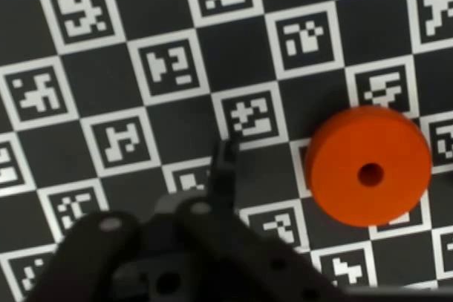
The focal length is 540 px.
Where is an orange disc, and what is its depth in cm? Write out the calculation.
Position in the image: (370, 142)
Edges: (312, 193), (424, 137)
Span in the image = √((424 - 312)² + (193 - 137)²) = 125 px
Real span ≈ 3.6 cm
Distance = focal length · real span / span in the image = 540 · 3.6 / 125 = 15.6 cm
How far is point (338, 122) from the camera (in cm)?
15.7
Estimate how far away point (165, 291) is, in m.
0.115
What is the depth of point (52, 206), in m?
0.172
